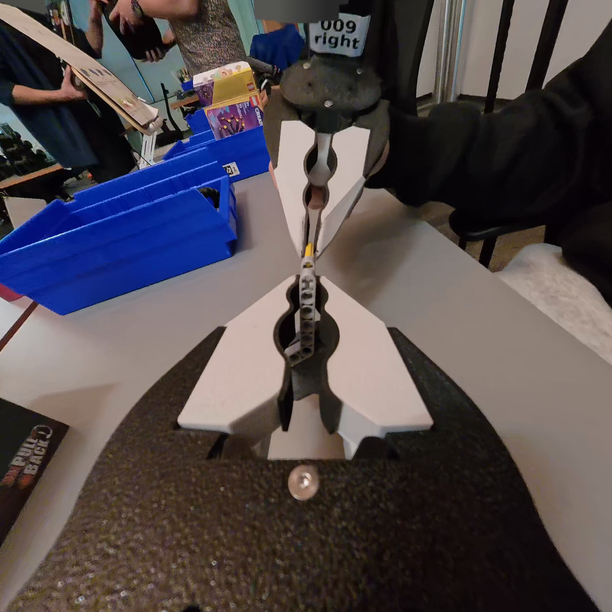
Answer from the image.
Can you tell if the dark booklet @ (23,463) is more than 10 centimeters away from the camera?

Yes.

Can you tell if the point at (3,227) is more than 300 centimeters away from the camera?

Yes.

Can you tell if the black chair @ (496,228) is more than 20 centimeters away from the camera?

Yes.

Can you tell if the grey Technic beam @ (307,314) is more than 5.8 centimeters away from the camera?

Yes.

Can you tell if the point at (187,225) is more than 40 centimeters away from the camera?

No.

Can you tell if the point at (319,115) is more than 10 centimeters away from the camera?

Yes.

